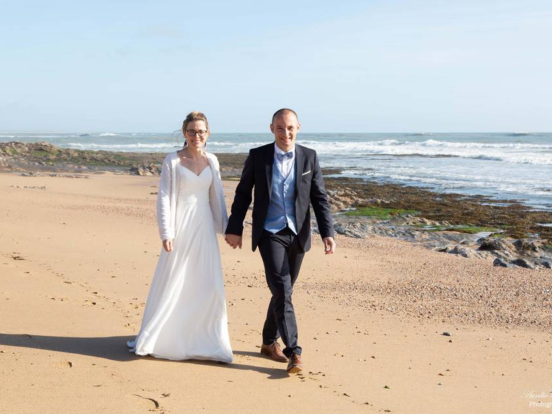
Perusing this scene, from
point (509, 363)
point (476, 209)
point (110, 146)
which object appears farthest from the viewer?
point (110, 146)

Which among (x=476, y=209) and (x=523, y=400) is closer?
(x=523, y=400)

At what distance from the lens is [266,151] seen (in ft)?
14.6

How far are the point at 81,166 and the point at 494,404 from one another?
31.8 m

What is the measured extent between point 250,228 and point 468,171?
22213 millimetres

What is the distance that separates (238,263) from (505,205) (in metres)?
12.5

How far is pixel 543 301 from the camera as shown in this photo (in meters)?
7.42

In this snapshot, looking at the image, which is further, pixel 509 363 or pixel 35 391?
pixel 509 363

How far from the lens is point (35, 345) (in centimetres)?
442

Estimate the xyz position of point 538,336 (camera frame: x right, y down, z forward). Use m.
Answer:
(2.54, 1.26, 5.91)

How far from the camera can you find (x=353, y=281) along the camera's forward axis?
8342mm

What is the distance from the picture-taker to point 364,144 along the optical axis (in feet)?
236

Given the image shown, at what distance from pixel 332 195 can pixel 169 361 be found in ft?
53.1

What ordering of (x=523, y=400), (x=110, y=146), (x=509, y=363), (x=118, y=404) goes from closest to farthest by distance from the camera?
(x=118, y=404)
(x=523, y=400)
(x=509, y=363)
(x=110, y=146)

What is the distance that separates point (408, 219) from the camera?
16.4 meters

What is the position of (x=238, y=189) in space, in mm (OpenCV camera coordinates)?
(-283, -129, 4573)

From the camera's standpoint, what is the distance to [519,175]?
1164 inches

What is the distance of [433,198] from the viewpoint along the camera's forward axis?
2069 cm

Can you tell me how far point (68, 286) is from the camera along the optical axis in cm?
663

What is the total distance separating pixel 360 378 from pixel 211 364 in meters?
1.07

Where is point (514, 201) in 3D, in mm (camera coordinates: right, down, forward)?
(7699, -178, 19686)

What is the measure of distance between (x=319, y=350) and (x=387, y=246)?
685 cm

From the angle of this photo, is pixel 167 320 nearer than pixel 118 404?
No
